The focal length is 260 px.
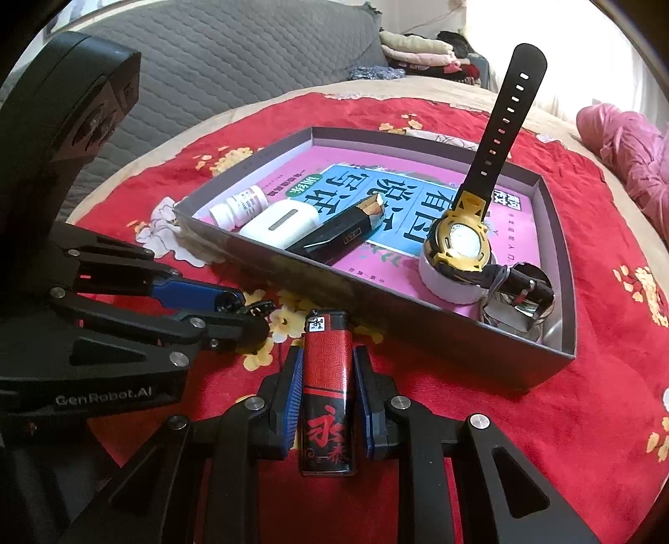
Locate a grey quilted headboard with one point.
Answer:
(251, 46)

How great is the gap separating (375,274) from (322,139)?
249 mm

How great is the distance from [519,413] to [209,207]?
0.964 ft

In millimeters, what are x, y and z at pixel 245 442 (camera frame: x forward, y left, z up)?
(60, 24, -44)

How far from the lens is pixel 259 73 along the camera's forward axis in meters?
0.691

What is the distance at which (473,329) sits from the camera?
9.8 cm

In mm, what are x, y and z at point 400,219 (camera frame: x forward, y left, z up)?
(194, -56, 53)

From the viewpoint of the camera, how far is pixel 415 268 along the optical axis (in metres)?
0.160

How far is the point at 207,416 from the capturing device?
113 millimetres

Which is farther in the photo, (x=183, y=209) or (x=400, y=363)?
(x=183, y=209)

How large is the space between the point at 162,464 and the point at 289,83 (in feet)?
3.872

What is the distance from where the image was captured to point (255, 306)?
5.67 inches

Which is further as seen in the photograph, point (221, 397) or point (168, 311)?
point (168, 311)

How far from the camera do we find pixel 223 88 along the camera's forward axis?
61.9cm

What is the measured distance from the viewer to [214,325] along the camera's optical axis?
109mm

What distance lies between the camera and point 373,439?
0.221 ft

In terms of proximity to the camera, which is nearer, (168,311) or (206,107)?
(168,311)

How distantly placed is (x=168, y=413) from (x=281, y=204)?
164 millimetres
